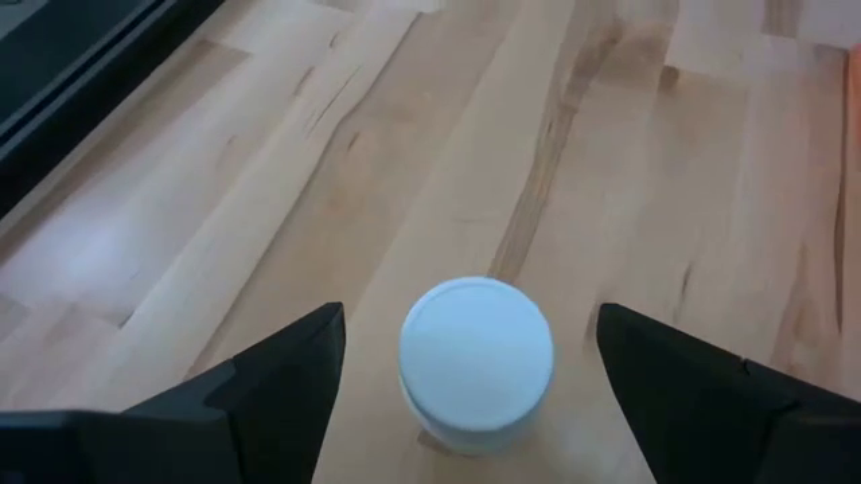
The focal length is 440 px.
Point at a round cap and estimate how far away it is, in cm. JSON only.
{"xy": [476, 342], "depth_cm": 10.3}
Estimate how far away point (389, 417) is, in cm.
16.3
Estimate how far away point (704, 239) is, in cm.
18.7
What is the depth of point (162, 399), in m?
0.061
